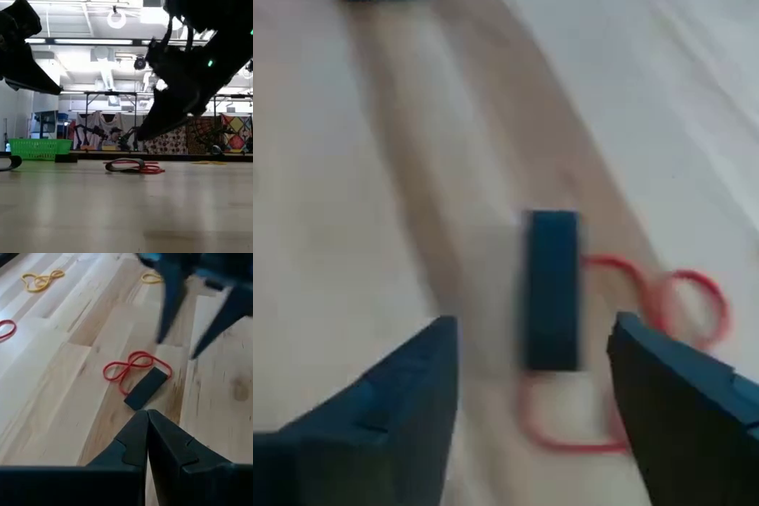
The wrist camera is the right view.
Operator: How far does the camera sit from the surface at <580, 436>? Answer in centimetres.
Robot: 14.9 cm
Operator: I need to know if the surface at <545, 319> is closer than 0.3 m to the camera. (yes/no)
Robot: yes
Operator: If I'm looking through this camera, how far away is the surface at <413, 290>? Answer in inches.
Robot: 6.6 in
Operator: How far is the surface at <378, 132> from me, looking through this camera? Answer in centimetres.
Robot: 19.7 cm
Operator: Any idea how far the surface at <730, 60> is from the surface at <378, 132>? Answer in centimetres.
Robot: 17.3 cm
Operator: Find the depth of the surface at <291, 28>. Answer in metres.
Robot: 0.222 m
